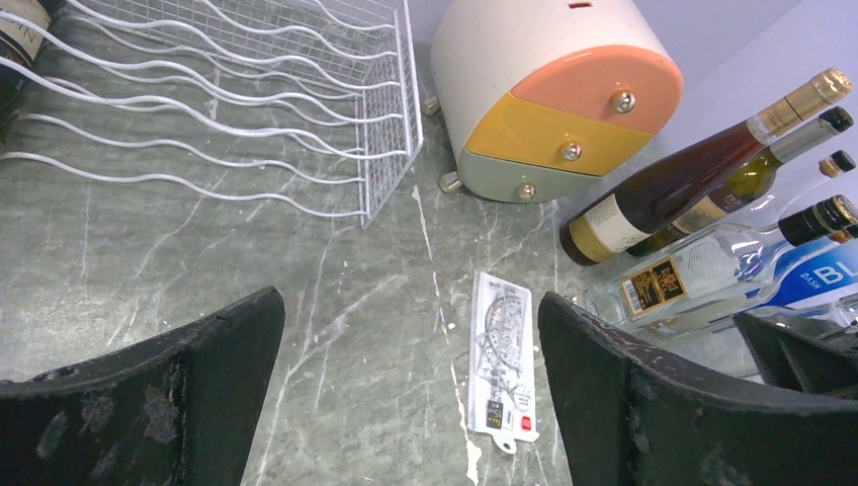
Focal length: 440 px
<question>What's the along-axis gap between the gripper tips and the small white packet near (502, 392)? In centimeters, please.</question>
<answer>8.8 cm</answer>
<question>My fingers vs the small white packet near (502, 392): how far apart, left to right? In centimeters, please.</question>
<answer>8.2 cm right</answer>
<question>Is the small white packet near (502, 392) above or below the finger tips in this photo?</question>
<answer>below</answer>
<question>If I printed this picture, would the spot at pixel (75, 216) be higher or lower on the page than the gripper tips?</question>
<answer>higher</answer>
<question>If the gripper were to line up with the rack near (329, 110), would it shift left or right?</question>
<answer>left</answer>
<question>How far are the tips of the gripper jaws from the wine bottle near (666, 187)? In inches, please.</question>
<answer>17.5 in</answer>
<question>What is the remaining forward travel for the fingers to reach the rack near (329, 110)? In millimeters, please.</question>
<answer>356 mm</answer>
